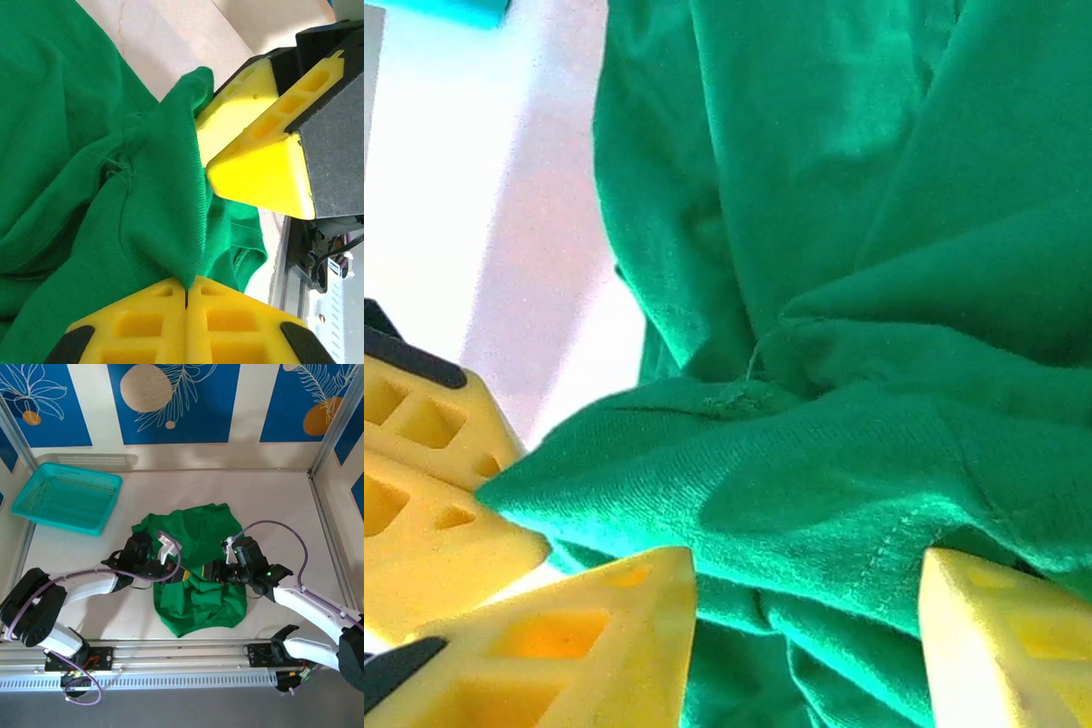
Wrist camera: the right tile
Q1. From the camera's perspective on the wrist, up or down to point at the t-shirt at <924, 455>?
a) down
b) up
A1. b)

Q2. How far to the side of the end effector does the t-shirt at <924, 455> lie?
A2. right by 0.017m

